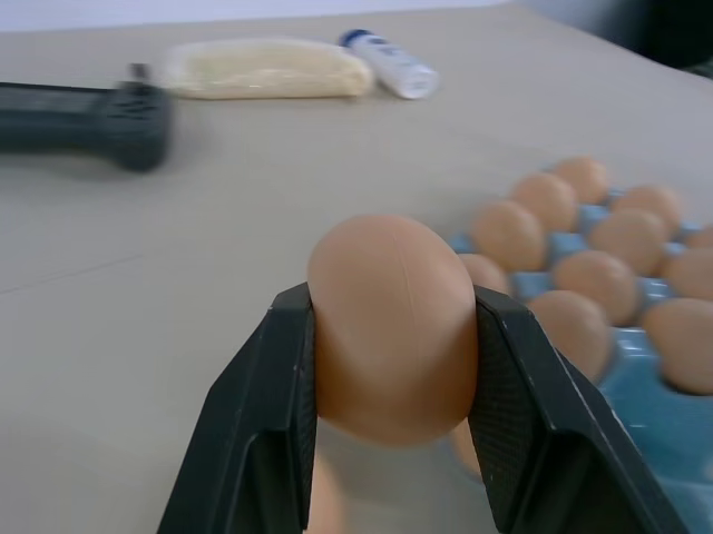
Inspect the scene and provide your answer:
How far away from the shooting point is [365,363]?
3.13 inches

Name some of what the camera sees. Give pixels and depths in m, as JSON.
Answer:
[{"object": "tan-orange egg", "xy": [391, 328], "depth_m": 0.080}]

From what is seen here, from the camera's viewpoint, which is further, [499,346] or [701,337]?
[701,337]

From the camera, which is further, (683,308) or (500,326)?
(683,308)

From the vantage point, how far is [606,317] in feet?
0.65

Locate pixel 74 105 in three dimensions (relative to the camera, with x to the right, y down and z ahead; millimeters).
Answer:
(-201, -117, 310)

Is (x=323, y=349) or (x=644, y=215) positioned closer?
(x=323, y=349)

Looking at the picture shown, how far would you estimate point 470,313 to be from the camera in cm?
8.5

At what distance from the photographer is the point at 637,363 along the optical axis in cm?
18.0

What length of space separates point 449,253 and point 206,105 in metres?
0.35

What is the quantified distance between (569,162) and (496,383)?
0.831 feet

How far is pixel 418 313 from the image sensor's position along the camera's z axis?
0.264ft

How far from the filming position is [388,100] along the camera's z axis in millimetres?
420

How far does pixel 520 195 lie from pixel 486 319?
194 mm

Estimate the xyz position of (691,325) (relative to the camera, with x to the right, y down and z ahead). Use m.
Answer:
(0.141, 0.024, 0.181)

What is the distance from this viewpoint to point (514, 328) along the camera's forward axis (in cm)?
7.5

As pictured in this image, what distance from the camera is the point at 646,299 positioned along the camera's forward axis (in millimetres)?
208

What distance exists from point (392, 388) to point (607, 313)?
0.523 feet
